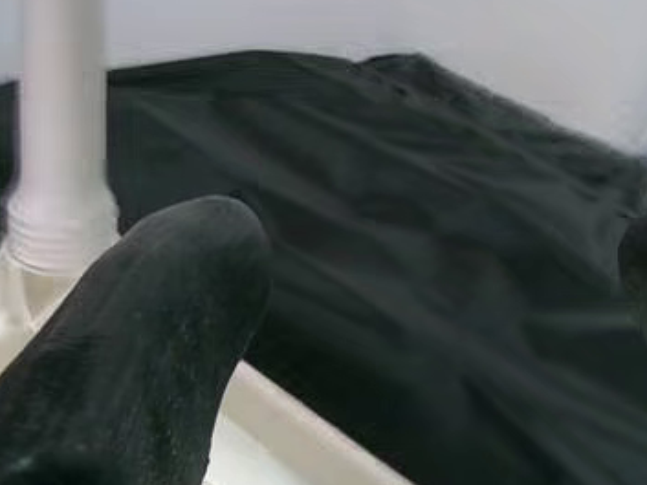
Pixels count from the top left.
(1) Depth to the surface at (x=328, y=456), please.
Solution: Its depth is about 0.320m.
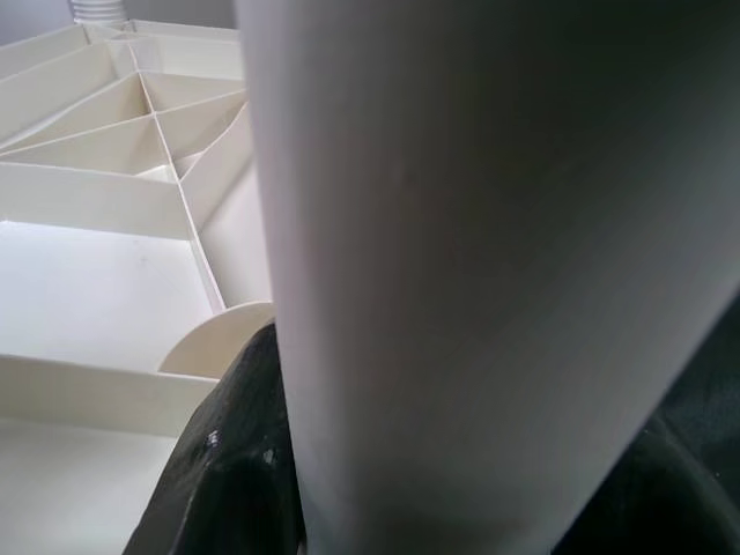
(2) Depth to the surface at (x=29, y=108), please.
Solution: Its depth is about 0.345m.
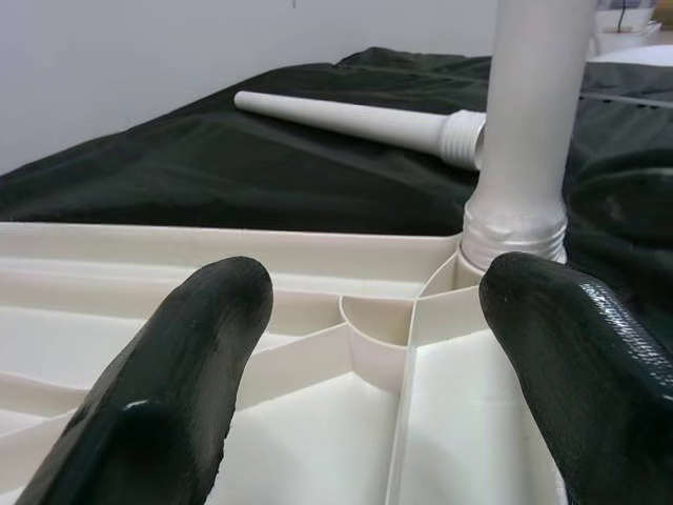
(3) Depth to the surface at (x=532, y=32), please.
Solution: Its depth is about 0.173m.
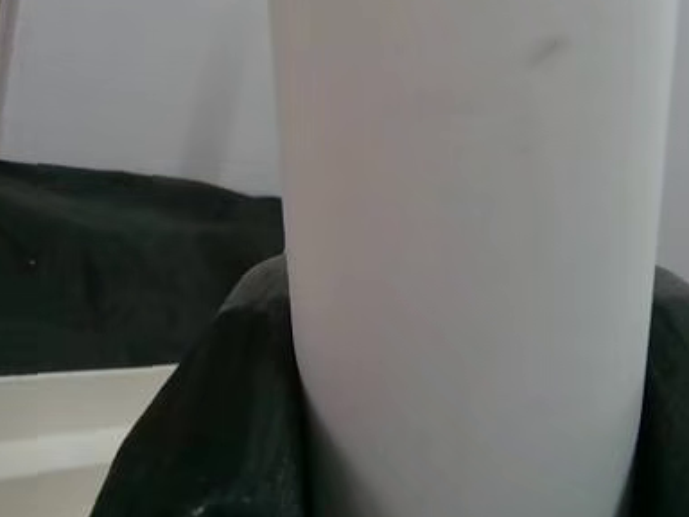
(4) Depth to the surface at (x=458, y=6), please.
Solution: Its depth is about 0.053m.
